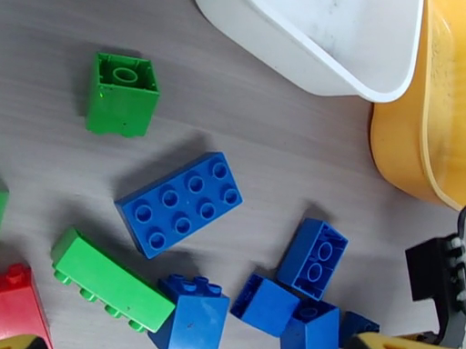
If you stood in front of the camera facing into its lens, which hand would be on the side of the long green brick at pixel (111, 277): right or left?
Answer:
Right.
Suppose the long green brick at pixel (111, 277) gets bumped rightward in the photo. Does that move it toward the centre?
Answer:
Yes.
